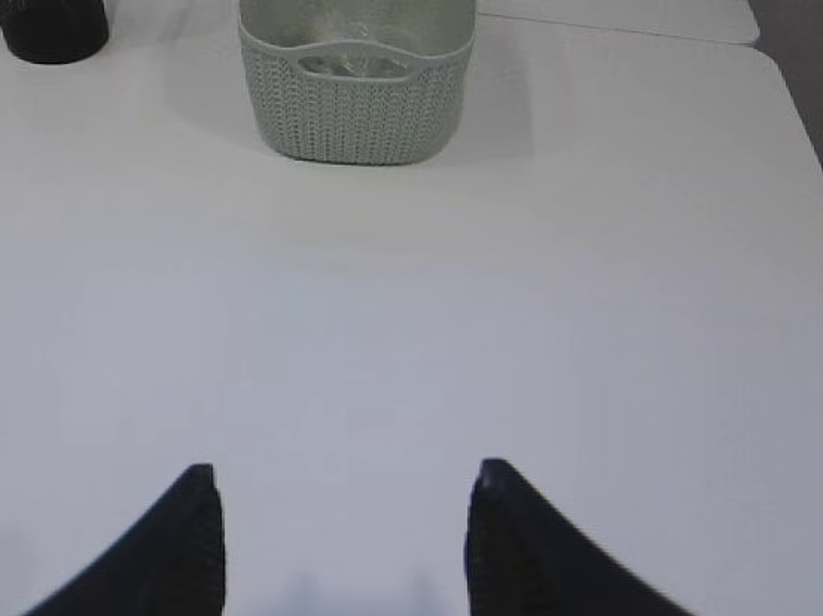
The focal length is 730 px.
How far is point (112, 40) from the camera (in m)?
0.59
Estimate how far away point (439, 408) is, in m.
0.39
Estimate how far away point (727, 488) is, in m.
0.37
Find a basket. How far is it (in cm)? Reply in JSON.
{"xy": [354, 90], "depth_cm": 44.6}
